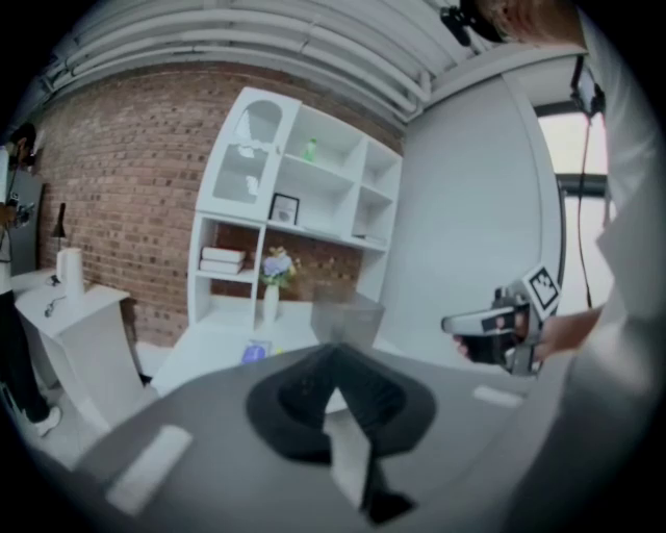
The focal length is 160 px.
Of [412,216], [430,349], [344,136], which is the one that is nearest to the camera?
[344,136]

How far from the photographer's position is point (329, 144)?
0.85 meters

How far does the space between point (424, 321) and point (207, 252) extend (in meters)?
1.29

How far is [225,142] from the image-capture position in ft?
1.55

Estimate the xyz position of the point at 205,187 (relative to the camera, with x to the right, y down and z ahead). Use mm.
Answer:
(-512, -319, 482)

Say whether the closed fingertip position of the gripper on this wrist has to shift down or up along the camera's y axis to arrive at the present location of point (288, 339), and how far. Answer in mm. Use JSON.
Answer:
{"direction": "down", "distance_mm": 284}

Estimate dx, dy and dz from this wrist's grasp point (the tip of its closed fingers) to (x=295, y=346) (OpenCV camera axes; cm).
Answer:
(-18.0, 29.4, 52.9)

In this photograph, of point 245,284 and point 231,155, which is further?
point 245,284

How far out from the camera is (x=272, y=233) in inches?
36.21

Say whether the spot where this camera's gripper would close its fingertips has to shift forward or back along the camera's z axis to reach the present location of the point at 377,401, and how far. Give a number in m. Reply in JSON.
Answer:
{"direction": "back", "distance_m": 0.047}

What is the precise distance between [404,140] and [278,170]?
4.626 ft

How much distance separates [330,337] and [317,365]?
57.4 cm

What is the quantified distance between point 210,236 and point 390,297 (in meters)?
1.30

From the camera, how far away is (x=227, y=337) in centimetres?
56.2

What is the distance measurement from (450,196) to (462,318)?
1061 millimetres

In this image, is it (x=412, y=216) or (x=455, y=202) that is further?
(x=412, y=216)

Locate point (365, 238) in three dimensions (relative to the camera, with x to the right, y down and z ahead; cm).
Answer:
(17.6, -16.0, 84.7)

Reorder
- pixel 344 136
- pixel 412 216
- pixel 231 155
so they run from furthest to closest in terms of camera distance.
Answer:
pixel 412 216, pixel 344 136, pixel 231 155

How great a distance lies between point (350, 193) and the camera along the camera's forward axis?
818mm

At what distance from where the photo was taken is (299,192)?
0.88 meters

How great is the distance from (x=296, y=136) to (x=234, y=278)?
2.911ft

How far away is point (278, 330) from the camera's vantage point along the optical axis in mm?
732

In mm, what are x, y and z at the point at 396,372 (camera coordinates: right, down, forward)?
(29, 48, 62)

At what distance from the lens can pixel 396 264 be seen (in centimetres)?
123.0

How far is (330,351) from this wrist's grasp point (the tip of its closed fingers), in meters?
0.02

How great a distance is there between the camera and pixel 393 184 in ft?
3.00
